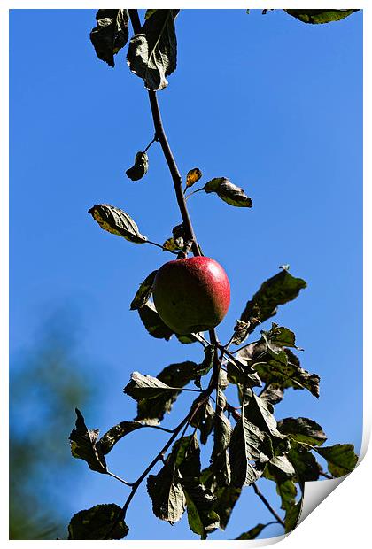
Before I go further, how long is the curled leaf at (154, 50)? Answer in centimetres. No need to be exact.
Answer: 7
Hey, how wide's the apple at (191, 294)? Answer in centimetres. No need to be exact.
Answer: 7
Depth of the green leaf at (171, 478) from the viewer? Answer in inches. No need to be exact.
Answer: 39
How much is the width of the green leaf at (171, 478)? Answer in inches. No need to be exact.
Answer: 2
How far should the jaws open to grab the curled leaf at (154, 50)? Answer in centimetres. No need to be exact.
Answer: 4
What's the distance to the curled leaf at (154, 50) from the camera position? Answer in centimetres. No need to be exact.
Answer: 88
